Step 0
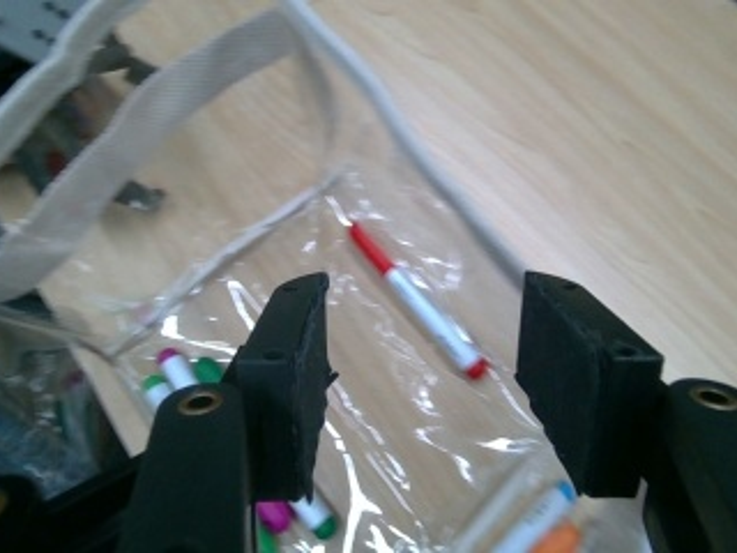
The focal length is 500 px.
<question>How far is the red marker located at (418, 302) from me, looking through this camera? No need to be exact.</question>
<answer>33 centimeters.</answer>
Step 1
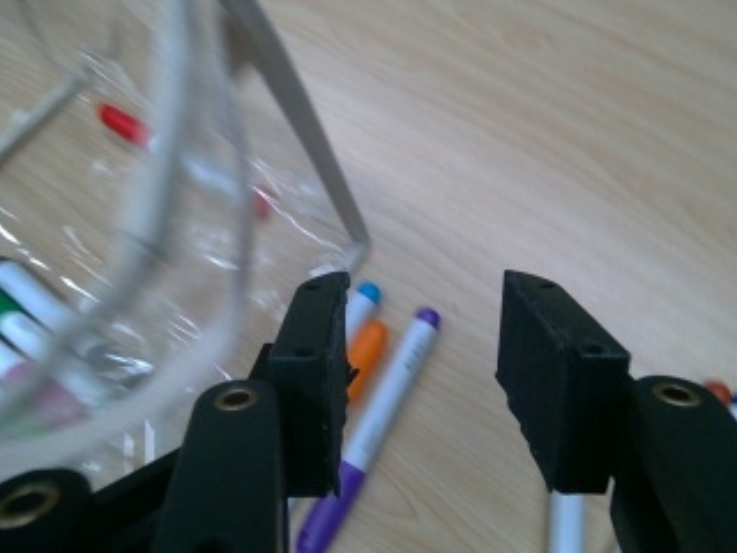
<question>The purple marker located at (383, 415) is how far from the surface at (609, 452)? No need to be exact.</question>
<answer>Best guess: 18 centimeters.</answer>
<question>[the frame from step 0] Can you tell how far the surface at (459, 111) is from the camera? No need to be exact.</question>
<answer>40 centimeters.</answer>
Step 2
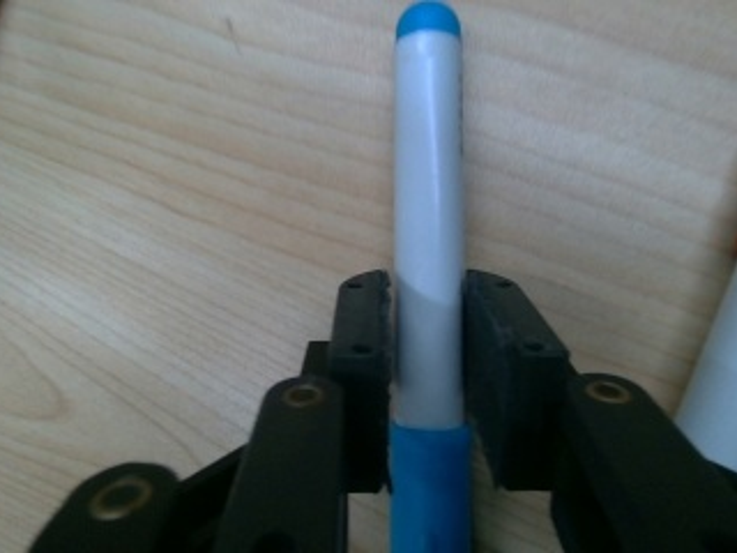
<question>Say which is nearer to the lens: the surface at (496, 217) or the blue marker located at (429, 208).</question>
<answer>the blue marker located at (429, 208)</answer>
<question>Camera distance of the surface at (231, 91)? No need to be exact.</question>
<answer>The surface at (231, 91) sits about 12 centimeters away.</answer>
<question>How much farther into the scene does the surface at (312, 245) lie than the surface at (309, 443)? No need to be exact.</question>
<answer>by 6 centimeters</answer>
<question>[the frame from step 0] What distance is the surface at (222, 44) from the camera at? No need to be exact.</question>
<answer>Close to 23 centimeters.</answer>
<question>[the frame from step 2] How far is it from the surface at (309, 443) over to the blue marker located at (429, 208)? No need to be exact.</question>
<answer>Best guess: 5 centimeters.</answer>
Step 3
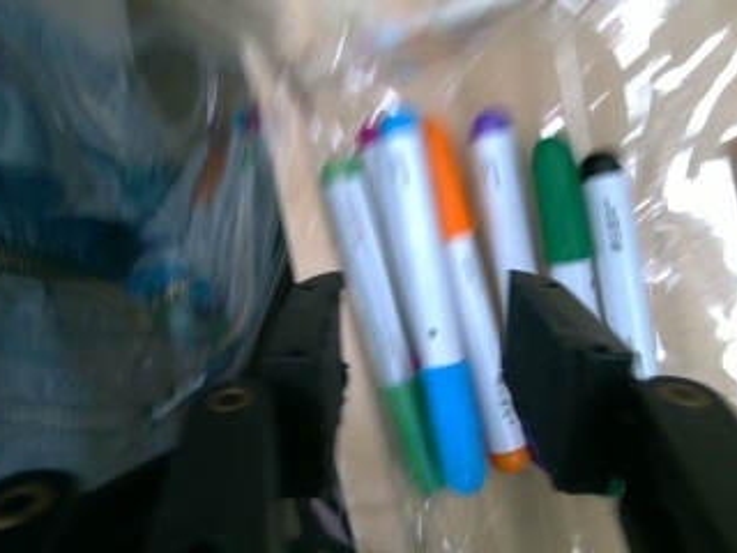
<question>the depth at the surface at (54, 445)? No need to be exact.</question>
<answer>Looks like 18 centimeters.</answer>
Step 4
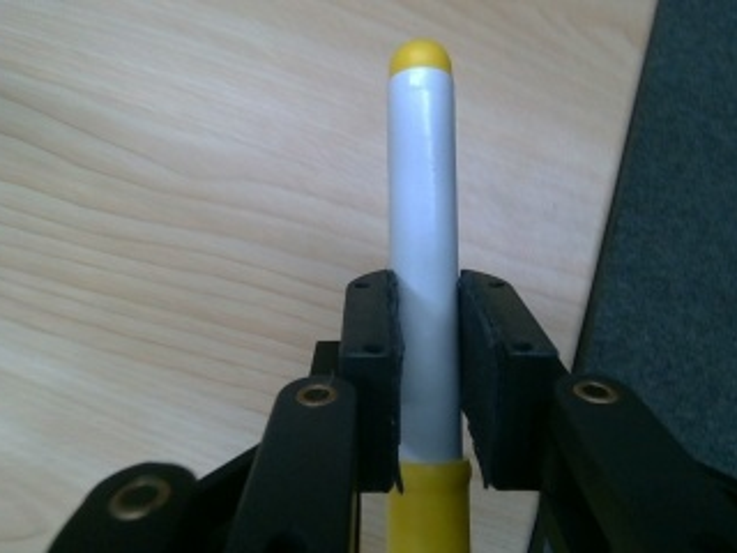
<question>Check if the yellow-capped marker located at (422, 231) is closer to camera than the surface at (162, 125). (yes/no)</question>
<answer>Yes.</answer>
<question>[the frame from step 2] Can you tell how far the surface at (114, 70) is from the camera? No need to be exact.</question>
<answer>13 centimeters from the camera.</answer>
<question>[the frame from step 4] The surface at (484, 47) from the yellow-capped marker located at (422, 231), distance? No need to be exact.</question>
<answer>Straight line: 13 centimeters.</answer>
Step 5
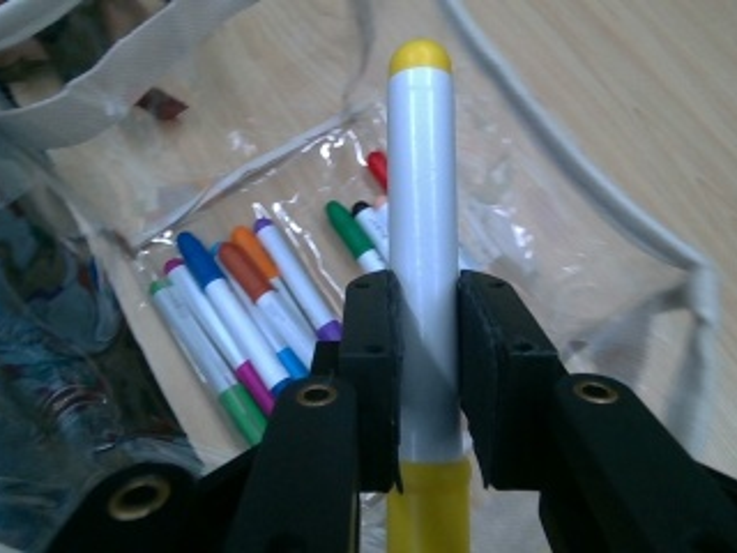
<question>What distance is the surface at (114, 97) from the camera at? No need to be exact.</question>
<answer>Maybe 21 centimeters.</answer>
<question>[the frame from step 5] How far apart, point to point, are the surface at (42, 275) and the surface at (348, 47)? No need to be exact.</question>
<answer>My estimate is 29 centimeters.</answer>
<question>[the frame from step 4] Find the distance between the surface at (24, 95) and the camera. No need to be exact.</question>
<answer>Close to 19 centimeters.</answer>
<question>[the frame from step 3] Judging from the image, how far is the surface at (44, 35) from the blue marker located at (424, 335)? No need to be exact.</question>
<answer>About 23 centimeters apart.</answer>
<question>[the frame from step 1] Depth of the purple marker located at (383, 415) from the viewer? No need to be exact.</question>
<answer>That's 25 centimeters.</answer>
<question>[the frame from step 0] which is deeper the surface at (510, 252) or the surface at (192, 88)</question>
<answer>That would be the surface at (510, 252).</answer>
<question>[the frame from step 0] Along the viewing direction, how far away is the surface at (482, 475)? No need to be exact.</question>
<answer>30 centimeters or so.</answer>
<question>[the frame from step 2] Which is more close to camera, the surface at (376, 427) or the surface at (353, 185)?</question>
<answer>The surface at (376, 427).</answer>
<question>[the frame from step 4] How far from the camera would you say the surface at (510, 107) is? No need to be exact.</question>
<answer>It's 19 centimeters away.</answer>
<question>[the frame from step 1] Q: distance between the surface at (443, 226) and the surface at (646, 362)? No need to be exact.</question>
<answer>About 13 centimeters.</answer>
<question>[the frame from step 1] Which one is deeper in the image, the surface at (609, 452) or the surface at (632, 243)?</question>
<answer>The surface at (632, 243) is farther.</answer>
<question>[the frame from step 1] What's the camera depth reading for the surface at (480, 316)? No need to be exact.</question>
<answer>Somewhere near 28 centimeters.</answer>
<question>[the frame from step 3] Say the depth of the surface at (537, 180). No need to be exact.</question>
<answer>Depth: 18 centimeters.</answer>
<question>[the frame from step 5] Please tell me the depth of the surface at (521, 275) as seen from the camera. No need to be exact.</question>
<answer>I'd say 35 centimeters.</answer>
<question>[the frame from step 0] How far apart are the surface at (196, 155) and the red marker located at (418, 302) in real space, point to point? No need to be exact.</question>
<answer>~21 centimeters</answer>
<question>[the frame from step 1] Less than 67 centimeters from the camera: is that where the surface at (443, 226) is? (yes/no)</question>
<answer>Yes.</answer>
